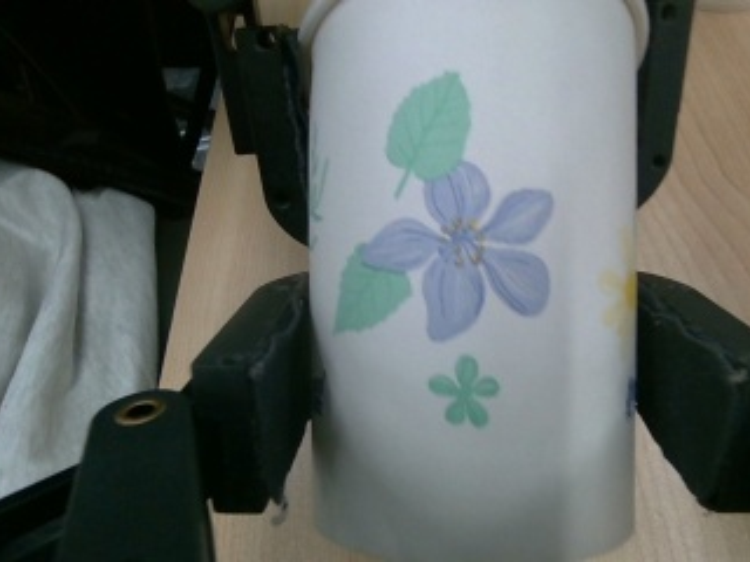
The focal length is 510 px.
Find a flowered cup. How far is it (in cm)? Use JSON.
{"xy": [472, 155], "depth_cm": 6.4}
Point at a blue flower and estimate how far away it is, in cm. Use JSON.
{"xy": [460, 254], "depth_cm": 6.5}
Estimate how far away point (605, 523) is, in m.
0.071
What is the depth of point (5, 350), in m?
0.215
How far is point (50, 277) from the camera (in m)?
0.243
